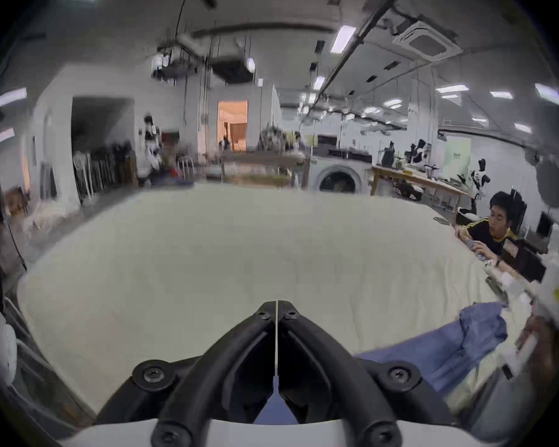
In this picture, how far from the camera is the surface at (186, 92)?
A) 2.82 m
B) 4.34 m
B
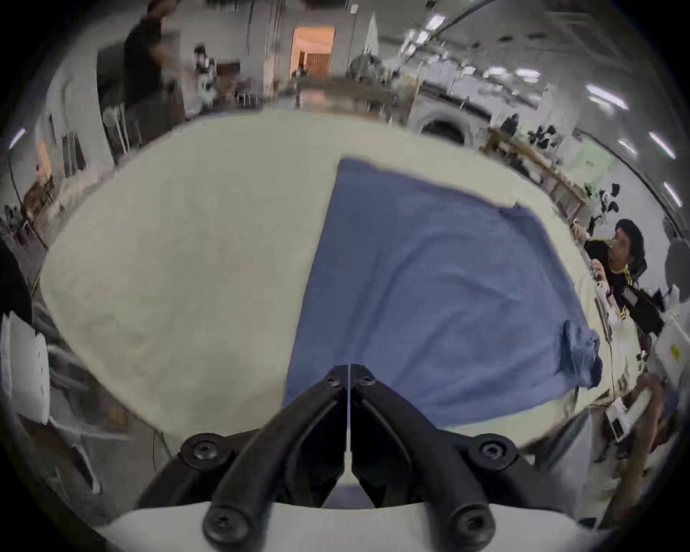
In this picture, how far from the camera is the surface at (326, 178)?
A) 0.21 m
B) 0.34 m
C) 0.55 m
B
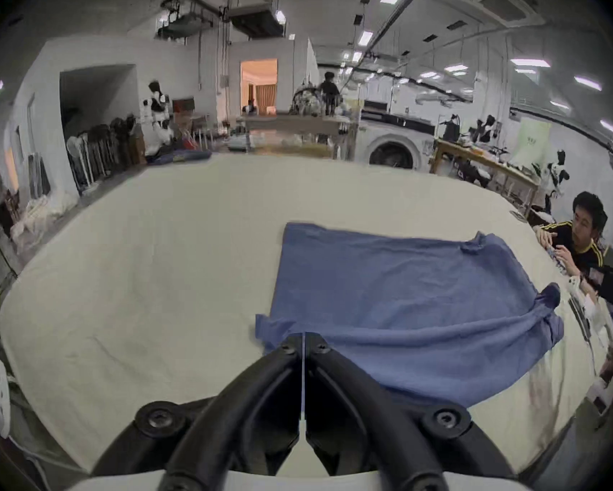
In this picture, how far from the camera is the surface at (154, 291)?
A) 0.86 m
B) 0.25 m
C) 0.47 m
B
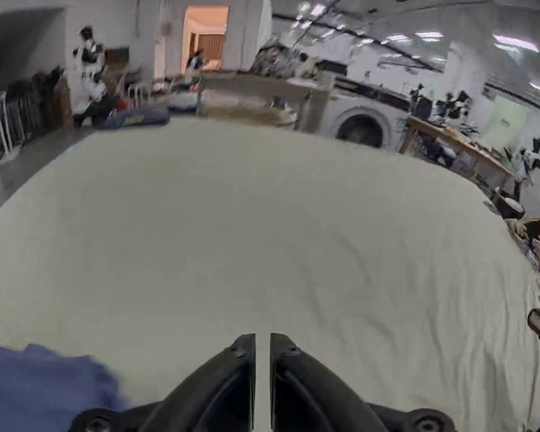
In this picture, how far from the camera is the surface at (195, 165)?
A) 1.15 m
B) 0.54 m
B
